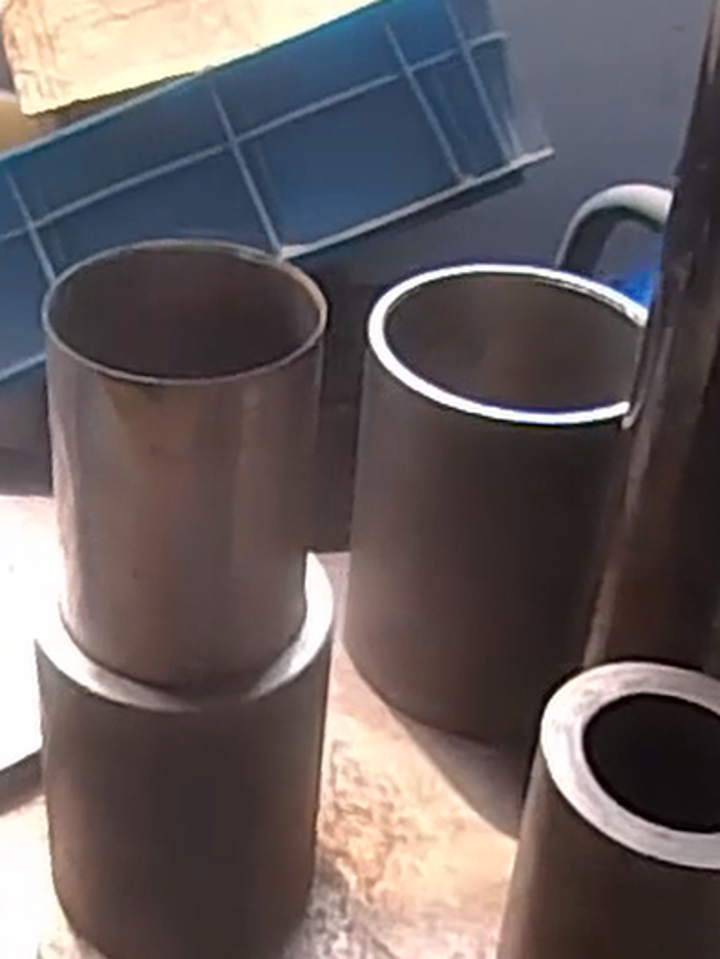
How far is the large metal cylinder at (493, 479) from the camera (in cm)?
63.6
